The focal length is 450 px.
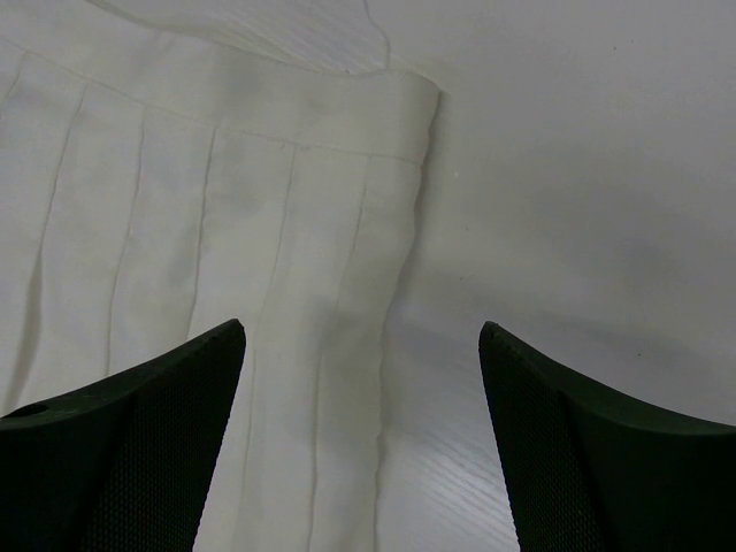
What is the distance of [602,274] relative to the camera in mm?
191

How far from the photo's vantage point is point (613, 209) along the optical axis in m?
0.186

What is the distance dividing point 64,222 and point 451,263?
19.0 cm

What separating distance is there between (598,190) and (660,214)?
0.027 metres

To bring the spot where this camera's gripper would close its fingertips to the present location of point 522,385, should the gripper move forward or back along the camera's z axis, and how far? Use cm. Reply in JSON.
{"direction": "back", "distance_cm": 4.6}

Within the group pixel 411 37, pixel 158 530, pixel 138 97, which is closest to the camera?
pixel 158 530

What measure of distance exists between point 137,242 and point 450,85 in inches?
6.40

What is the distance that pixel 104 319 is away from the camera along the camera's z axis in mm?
226

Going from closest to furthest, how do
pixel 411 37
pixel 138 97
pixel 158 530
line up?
pixel 158 530 → pixel 411 37 → pixel 138 97

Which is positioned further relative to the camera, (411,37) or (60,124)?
(60,124)

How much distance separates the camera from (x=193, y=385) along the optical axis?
0.356ft

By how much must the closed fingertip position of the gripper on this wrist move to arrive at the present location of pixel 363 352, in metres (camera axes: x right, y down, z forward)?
(-0.001, 0.018, 0.061)

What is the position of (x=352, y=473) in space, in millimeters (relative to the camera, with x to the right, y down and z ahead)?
(-13, 99, 221)

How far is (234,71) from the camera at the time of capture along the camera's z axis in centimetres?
20.0

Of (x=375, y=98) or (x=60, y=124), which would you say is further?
(x=60, y=124)

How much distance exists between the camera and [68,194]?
219mm

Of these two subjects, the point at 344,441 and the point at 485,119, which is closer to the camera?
the point at 485,119

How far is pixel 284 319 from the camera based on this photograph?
0.700 ft

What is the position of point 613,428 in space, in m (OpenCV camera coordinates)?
(0.034, 0.023, 0.065)

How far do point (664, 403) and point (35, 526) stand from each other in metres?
0.219

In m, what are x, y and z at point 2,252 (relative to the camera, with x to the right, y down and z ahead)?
(-0.193, -0.010, 0.229)

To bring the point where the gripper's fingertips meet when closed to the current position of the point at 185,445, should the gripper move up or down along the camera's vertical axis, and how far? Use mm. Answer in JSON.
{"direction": "down", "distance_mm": 21}

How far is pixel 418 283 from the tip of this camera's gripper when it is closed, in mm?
61

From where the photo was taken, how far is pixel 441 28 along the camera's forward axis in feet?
0.609

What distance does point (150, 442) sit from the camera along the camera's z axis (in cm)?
8.8

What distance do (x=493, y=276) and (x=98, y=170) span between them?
0.634 feet

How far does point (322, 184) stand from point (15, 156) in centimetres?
15.7
